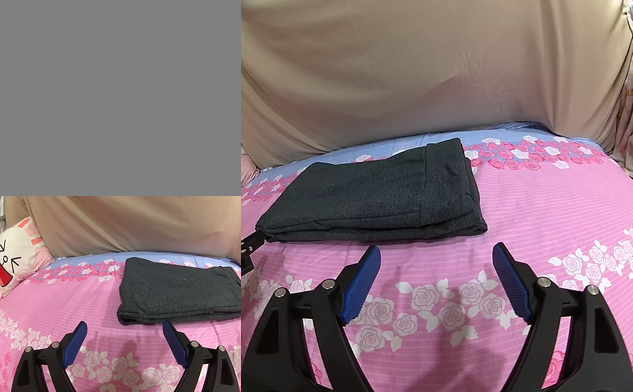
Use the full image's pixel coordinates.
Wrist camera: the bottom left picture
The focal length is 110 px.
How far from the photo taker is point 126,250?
0.434 meters

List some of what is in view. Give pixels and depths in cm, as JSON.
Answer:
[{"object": "beige draped sheet", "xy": [133, 215], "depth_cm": 27.7}]

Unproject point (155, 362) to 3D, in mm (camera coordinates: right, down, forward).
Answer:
(48, 98, 124)

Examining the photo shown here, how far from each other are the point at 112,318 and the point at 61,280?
24.4cm

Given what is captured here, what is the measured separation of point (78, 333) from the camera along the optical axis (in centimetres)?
9.0

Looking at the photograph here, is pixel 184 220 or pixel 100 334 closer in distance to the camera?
pixel 100 334

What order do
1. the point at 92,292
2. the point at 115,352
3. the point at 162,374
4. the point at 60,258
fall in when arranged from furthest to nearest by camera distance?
the point at 60,258
the point at 92,292
the point at 115,352
the point at 162,374

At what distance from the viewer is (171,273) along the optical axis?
0.806ft

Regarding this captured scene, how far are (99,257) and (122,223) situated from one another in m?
0.175

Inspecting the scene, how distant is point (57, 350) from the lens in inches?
2.41

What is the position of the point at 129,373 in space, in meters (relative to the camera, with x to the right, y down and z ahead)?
(0.010, 0.108, 0.117)

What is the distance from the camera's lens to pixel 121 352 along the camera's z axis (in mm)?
144

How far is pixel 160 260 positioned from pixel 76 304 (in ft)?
1.013

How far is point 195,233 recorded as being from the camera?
26.7 cm

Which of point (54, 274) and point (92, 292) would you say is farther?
point (54, 274)

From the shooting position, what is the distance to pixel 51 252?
1.590 ft

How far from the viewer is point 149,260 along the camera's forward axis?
0.983 ft

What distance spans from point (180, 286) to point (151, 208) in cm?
25.2
